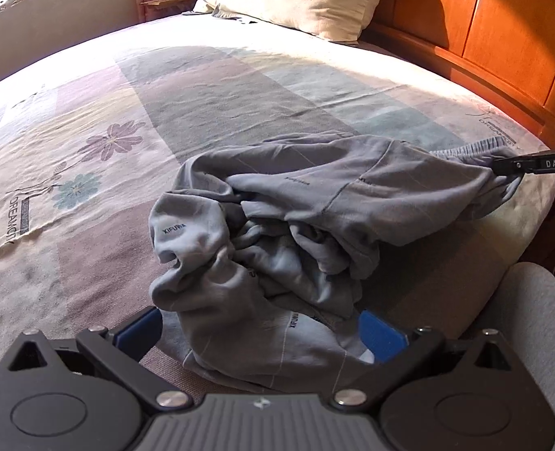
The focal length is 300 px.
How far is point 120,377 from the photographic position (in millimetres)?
62

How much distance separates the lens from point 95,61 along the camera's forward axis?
0.70 metres

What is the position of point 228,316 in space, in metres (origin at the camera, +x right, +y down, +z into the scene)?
(-0.030, 0.056, 0.179)

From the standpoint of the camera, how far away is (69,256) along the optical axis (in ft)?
0.83

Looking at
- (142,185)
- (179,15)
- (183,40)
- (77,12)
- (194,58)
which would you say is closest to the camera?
(142,185)

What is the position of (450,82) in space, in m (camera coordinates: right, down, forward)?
(0.466, -0.385, 0.650)

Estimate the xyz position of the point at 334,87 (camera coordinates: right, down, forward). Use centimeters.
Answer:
(10.9, -26.0, 52.5)

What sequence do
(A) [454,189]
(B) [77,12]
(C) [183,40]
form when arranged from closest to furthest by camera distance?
(A) [454,189] < (C) [183,40] < (B) [77,12]

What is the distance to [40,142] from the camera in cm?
39.7

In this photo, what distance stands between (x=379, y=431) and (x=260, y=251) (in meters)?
0.17

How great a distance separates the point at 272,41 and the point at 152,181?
0.63 meters

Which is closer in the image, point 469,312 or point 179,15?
point 469,312

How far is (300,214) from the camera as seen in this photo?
194mm

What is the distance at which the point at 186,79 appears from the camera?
0.53 metres

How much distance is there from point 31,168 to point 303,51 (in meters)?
0.66

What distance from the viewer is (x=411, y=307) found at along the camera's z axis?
24.1 cm

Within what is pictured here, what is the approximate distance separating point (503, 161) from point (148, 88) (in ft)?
1.90

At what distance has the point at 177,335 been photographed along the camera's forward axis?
19.5 cm

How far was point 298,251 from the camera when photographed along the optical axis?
21.9 cm

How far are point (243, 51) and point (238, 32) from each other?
9.61 inches

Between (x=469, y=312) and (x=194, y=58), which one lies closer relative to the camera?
(x=469, y=312)

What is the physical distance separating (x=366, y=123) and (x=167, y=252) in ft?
1.22

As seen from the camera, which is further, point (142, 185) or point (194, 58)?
point (194, 58)
